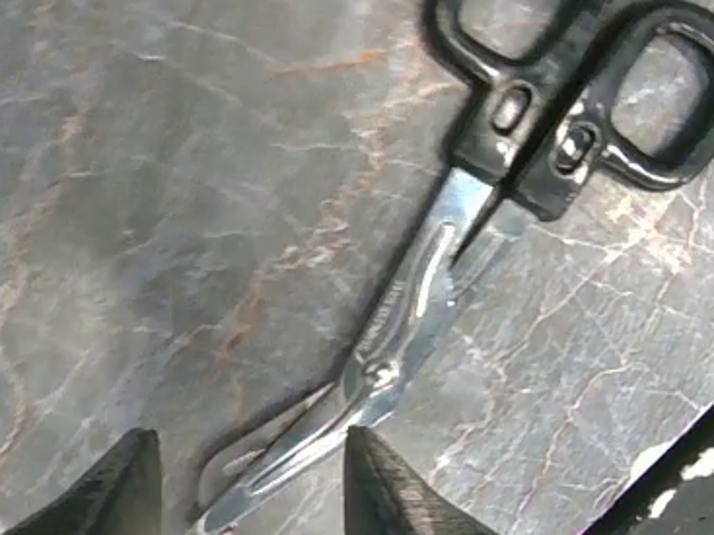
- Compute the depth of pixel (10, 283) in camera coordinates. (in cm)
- about 16.4cm
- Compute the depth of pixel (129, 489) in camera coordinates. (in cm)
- about 10.8cm
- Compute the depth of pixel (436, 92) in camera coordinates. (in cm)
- about 16.8cm
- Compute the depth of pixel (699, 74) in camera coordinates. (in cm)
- about 17.5cm
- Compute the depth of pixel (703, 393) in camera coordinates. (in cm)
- about 19.0cm
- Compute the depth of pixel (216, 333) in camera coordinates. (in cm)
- about 17.2cm
